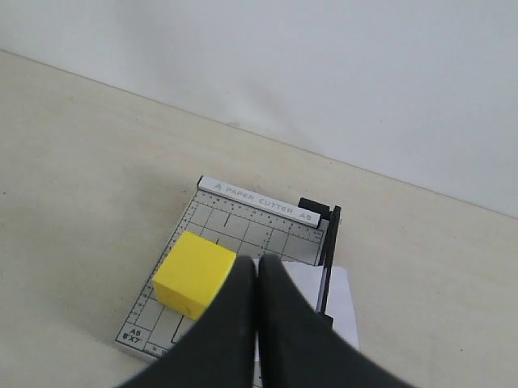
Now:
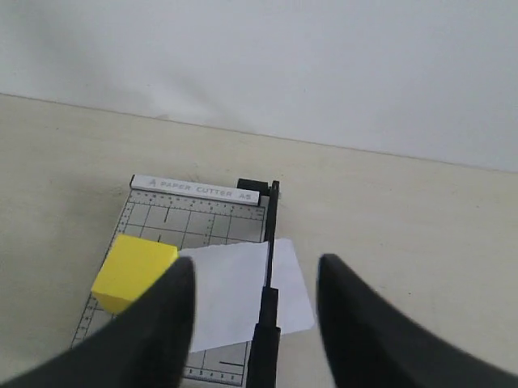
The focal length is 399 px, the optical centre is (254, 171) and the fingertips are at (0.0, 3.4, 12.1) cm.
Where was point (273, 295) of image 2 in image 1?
[327, 323]
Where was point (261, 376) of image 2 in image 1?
out of view
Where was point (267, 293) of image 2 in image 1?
[322, 319]
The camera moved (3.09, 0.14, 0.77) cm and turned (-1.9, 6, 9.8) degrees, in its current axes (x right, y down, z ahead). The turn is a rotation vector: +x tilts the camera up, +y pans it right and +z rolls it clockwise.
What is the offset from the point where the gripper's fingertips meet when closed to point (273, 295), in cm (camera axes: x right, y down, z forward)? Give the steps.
In image 1: (327, 323)
Lens distortion: small
With the camera's turn undone = (327, 323) rotated by (1.9, -6, -9.8) degrees = (307, 295)
Shift in x = 307 − 273 = 34 px
Pixels from centre = 307 − 254 = 53 px
Depth = (focal length × move right − pixels from centre × move ahead) ÷ shift = (399 × 3.09 − 53 × 0.77) ÷ 34 = (1232.91 − 40.81) ÷ 34 = 1192.1 ÷ 34 = 35.1 cm
Right of the camera = (x − centre x) × depth ÷ focal length = (273 − 254) × 35.1 ÷ 399 = 1.7 cm
Down from the camera = (y − centre y) × depth ÷ focal length = (295 − 171) × 35.1 ÷ 399 = 10.9 cm
Offset = (right, down, depth) − fingertips = (1.7, 10.9, 35.1) − (0.0, 3.4, 12.1) = (1.7, 7.5, 23.0) cm
Between the fingers? no
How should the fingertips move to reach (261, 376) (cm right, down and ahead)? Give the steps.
In image 1: out of view, so can't triangulate
Estimated depth ≈ 28.0 cm
Right of the camera ≈ 0.4 cm
Down from the camera ≈ 14.2 cm
Offset = (right, down, depth) − fingertips = (0.4, 14.2, 28.0) − (0.0, 3.4, 12.1) = (0.4, 10.8, 15.9) cm
Between the fingers? no
